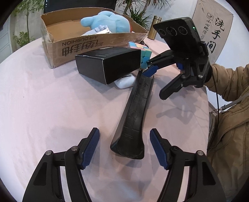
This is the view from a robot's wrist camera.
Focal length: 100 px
> Depth reading at the black tray at column 132, row 118? Report lengths in cm. Leave out the unit.
13.8
> Say how much deeper pixel column 154, row 86 sits than pixel column 148, row 147. Report lengths in cm. Leave out the unit.
9.3
> How far does the black tray at column 132, row 118 sit from pixel column 181, row 107? Report lengths in cm. Leave out the unit.
14.2
